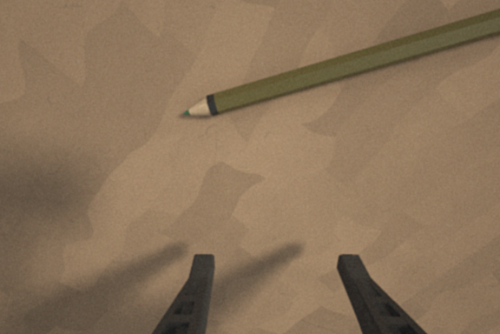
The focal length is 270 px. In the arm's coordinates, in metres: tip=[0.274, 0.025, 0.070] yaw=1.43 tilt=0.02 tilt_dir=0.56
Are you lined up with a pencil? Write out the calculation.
Pencil: at (361, 62)
Where the gripper would land: (270, 228)
Offset right in the picture ≈ 0.023 m
Offset up in the picture ≈ 0.066 m
Picture right, in the arm's axes = (cos(yaw), sin(yaw)) = (cos(1.43), sin(1.43)) = (0.140, 0.990)
Picture up, in the arm's axes = (-sin(yaw), cos(yaw)) = (-0.990, 0.140)
Move = offset right × picture right + offset up × picture up = 0.023 × (0.140, 0.990) + 0.066 × (-0.990, 0.140) = (-0.062, 0.032) m
Goal = tip + move = (0.274, 0.025) + (-0.062, 0.032) = (0.212, 0.057) m
Length of the move = √((-0.062)² + 0.032²) = 0.070 m
Lined up (within 0.02 m)? 0.070 ≥ 0.02, so no
